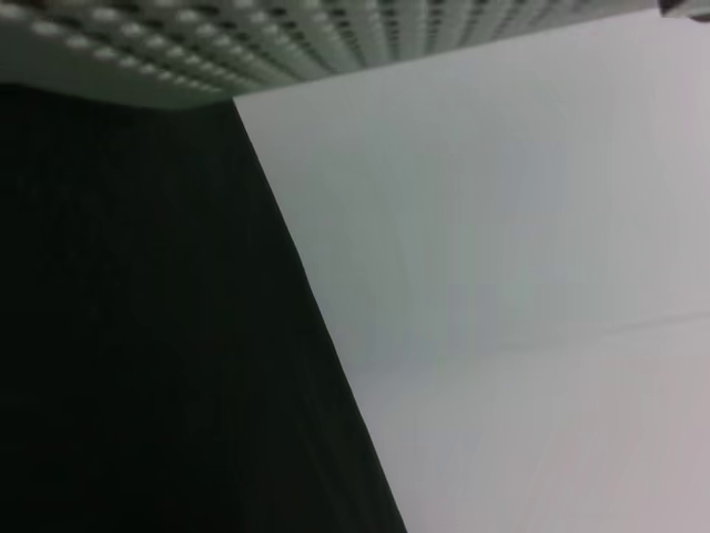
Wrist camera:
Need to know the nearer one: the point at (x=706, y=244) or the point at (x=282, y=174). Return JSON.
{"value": "point at (x=282, y=174)"}
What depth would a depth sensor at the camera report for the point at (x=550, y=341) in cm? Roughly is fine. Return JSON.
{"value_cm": 58}
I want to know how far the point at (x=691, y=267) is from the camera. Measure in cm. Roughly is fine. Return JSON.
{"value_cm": 54}
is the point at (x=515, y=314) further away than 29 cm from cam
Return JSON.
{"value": true}
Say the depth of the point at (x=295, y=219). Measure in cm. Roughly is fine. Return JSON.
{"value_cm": 48}
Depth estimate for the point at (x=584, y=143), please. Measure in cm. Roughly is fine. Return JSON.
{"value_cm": 46}
